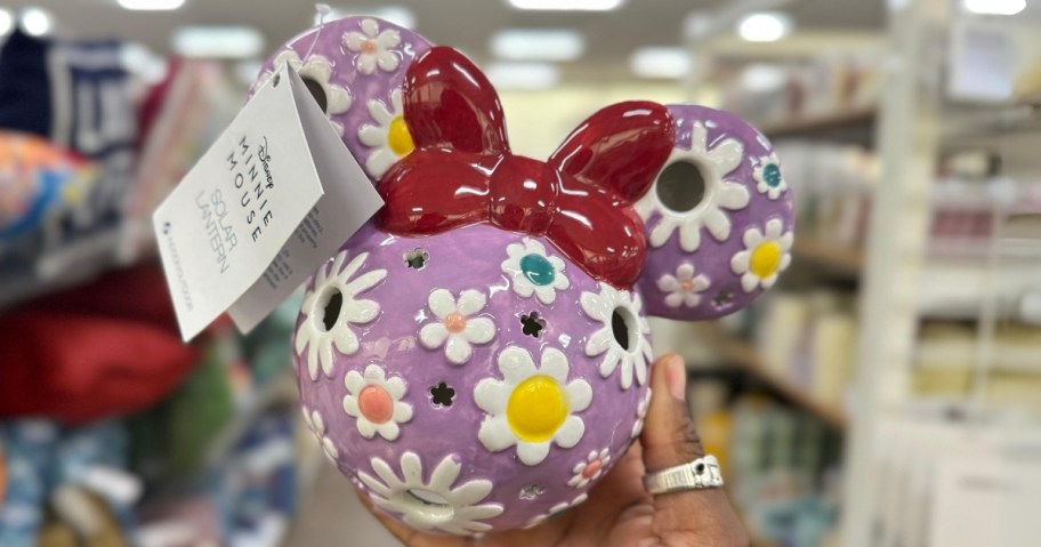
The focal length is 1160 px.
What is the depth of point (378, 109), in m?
0.343
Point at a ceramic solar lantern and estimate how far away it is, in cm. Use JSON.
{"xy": [511, 279], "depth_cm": 31.7}
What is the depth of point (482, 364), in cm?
31.0
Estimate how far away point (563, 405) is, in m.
0.315
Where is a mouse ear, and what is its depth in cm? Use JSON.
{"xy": [713, 219], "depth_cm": 35.3}
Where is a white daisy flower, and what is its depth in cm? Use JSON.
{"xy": [432, 496], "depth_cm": 32.2}
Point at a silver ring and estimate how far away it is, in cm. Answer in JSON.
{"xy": [685, 476], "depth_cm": 35.1}
